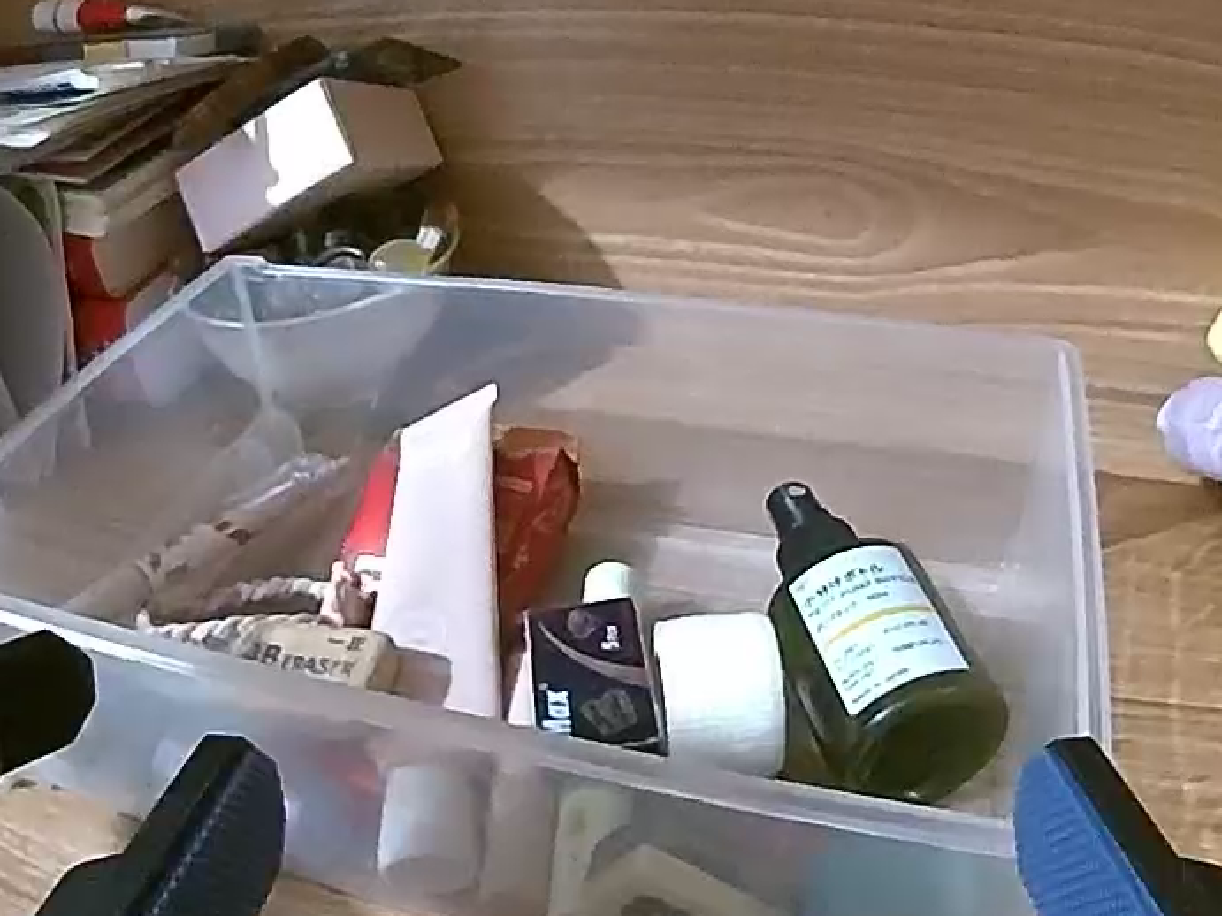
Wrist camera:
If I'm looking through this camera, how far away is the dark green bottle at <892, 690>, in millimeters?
Looks like 218 millimeters.
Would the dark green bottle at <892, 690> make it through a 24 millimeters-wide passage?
No.
